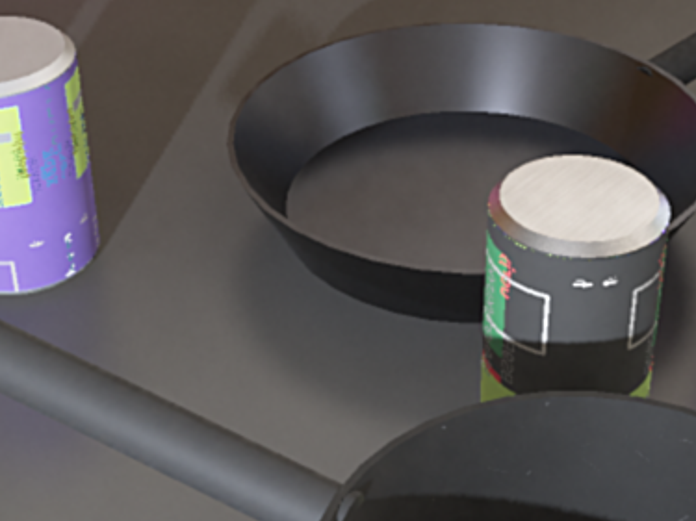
Input: Checking: how far is the can at 572,279 from my camera right now (m)?
Output: 0.545 m
Input: Is the pan at 461,123 more than 0.39 m from where the picture was taken? Write 1 for yes and 0 for no.
Output: 1
Input: Report the depth value at the surface at 323,25. Give it in m.
Output: 0.953 m
Input: does the surface at 559,256 exceed 1.3 m in distance from the camera
Write 1 for yes and 0 for no.
Output: 0
Input: camera to the surface at 622,329 distance pls
Give it in m.
Output: 0.561 m
Input: Estimate how far from the lens the surface at 54,382 is. Give it in m.
Output: 0.500 m
